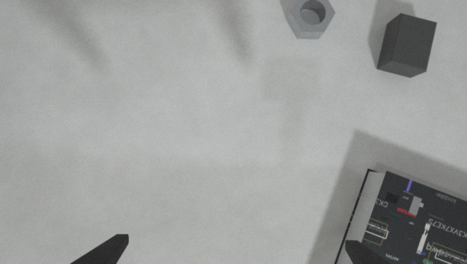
Query: The surface at 19,56 within 10 cm of the fingers' ends?
Result: no
Query: Measure how far the block at pixel 407,45 is from the gripper's fingertips. In centimeters, please.
Result: approximately 20.4 cm
Query: Looking at this frame, how far are the fingertips from the nut at pixel 305,28 in centimeters?
Result: approximately 17.8 cm
Query: What depth would a depth sensor at the camera report for the surface at 403,123 in centimeters?
Result: approximately 26.7 cm
Query: If the end effector travels 20 cm straight along where it's pointed, does it stop short of the surface at 414,169?
Result: no
Query: Would the gripper have to move left or right to meet the surface at 403,123?
Result: right
